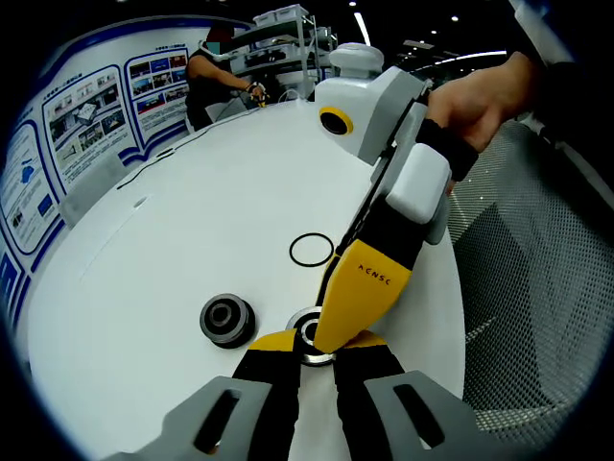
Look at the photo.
* **farther-by the spot at <276, 247> vs the metal wheel near <307, 331> (inches):** 3
* **camera-nearest of the spot at <258, 315> and the spot at <358, 201>:** spot at <258, 315>
* **camera range to the spot at <290, 108> (inches):** 41
* **farther from camera (the spot at <220, 121> vs the spot at <256, 66>):** spot at <256, 66>
* **the spot at <423, 347> distance from lens (inches):** 5
* **distance the metal wheel near <307, 331> to the spot at <258, 315> (inches):** 2
* **estimated 3D distance, the spot at <256, 66> to the spot at <220, 121> (inches):** 54
